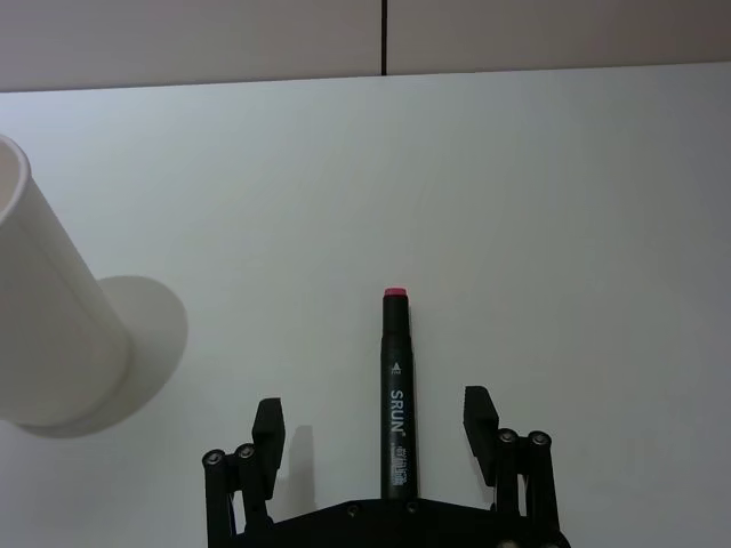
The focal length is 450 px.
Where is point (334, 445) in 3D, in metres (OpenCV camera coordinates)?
(-0.014, 0.085, 0.224)

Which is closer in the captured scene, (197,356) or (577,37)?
(197,356)

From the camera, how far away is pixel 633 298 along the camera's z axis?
0.271 m

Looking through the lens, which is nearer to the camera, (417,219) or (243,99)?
(417,219)

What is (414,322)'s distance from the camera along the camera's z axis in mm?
263

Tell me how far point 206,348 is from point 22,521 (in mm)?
109

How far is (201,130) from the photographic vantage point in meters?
0.363

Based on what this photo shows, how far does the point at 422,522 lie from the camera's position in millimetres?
109

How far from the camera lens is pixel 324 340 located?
0.257 metres

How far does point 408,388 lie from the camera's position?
0.732ft

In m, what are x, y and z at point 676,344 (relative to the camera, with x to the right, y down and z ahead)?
(0.179, 0.040, 0.255)

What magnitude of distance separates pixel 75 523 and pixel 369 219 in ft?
0.748

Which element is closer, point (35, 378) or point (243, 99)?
point (35, 378)

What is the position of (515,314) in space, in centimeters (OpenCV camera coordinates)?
(9.1, 2.4, 26.6)

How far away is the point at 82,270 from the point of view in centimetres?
19.0

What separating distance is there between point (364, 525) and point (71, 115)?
16.30 inches

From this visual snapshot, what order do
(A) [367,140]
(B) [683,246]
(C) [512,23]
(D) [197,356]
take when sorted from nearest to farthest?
(D) [197,356]
(B) [683,246]
(A) [367,140]
(C) [512,23]

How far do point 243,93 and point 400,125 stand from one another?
14.1cm

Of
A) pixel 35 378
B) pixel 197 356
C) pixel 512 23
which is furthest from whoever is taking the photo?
pixel 512 23

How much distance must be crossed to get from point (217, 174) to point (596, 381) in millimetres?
285

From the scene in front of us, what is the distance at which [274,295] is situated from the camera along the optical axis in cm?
27.4

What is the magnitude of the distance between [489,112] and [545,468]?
12.05 inches

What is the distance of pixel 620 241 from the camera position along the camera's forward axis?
0.971 ft
